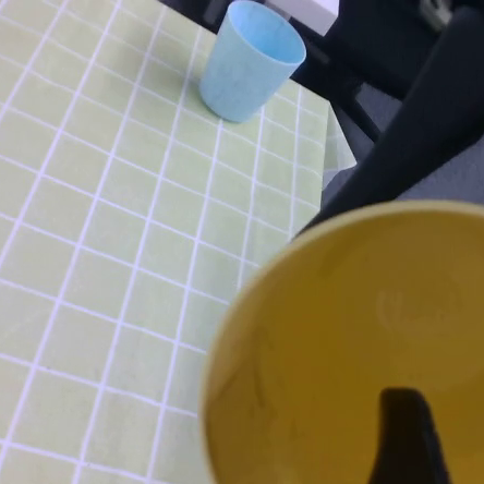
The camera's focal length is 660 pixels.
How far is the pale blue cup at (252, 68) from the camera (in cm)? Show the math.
Real size ~ 8.8 cm
Edge pixels: (217, 38), (277, 90)
Size in pixels = sqrt((277 - 217)**2 + (90 - 38)**2) = 79 px
Distance = focal length * real size / size in pixels = 660 * 8.8 / 79 = 73.5 cm
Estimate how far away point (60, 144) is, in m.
0.613
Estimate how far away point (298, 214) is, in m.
0.778
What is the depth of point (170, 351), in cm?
54.6
